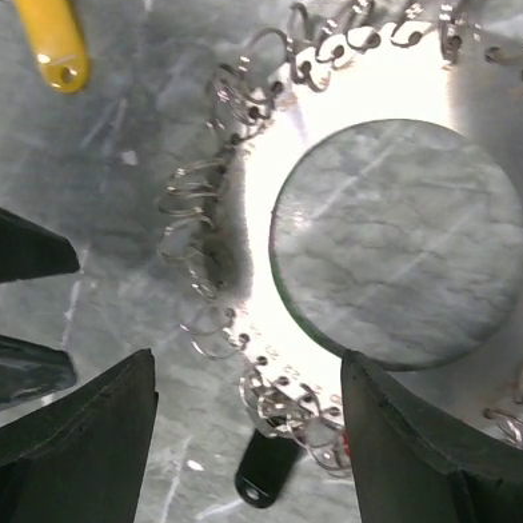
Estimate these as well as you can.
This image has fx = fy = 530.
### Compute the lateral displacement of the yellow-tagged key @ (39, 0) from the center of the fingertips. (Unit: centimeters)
7.9 left

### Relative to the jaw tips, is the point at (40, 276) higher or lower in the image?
higher

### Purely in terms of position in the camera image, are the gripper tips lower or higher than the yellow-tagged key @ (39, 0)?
lower

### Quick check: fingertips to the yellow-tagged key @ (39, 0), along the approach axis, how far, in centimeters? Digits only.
12.5

